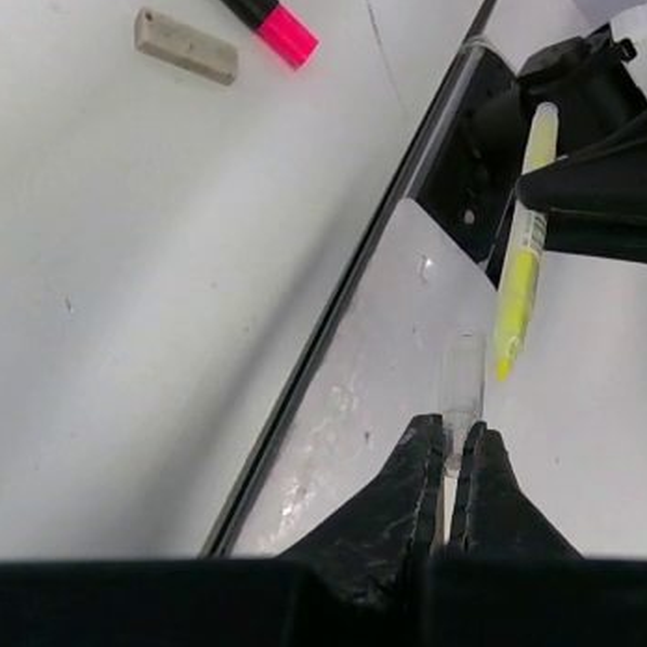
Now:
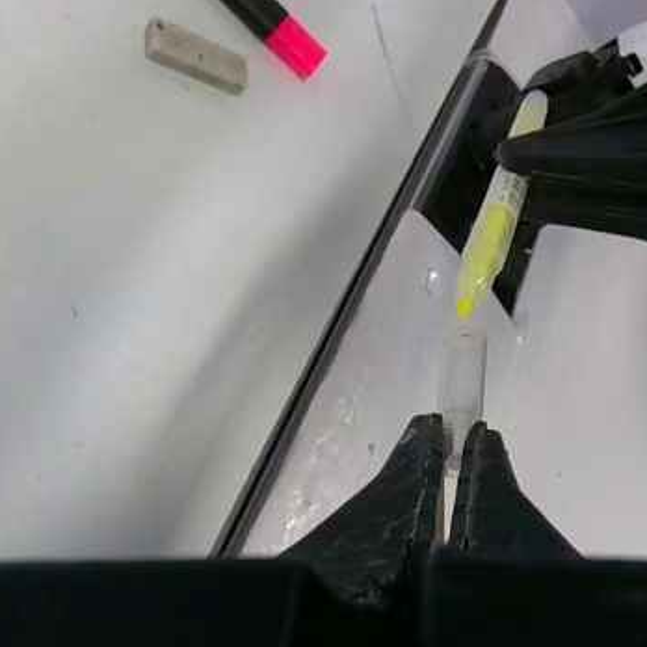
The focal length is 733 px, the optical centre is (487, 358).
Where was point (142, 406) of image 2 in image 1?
[136, 396]
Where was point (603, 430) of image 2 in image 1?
[602, 416]
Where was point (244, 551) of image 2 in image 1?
[240, 541]
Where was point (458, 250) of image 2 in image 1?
[453, 237]
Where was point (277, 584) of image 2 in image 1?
on the gripper
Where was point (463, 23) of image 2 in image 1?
[458, 9]
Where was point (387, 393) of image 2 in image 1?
[383, 381]
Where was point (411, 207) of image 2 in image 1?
[406, 195]
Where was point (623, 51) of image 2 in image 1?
[616, 36]
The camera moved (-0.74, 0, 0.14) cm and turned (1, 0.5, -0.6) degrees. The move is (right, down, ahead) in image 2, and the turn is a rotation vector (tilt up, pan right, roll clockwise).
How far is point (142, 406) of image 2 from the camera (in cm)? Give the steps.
Match in image 1: (136, 396)
Lens distortion: small
Without the rotation = (136, 396) rotated by (-1, -0.5, 0.6) degrees = (127, 405)
Shift in x = 127 − 142 = -15 px
Pixels from centre = 127 − 487 = -360 px
Depth = (focal length × move right − pixels from centre × move ahead) ÷ shift = (733 × (-0.74) − (-360) × 0.14) ÷ (-15) = (-542.42 − (-50.4)) ÷ (-15) = -492.02 ÷ (-15) = 32.8 cm
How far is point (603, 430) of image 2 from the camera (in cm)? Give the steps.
Match in image 1: (602, 416)
Lens distortion: small
Without the rotation = (602, 416) rotated by (-1, -0.5, 0.6) degrees = (595, 430)
Shift in x = 595 − 603 = -8 px, too small to triangulate
Depth ≈ 63.9 cm
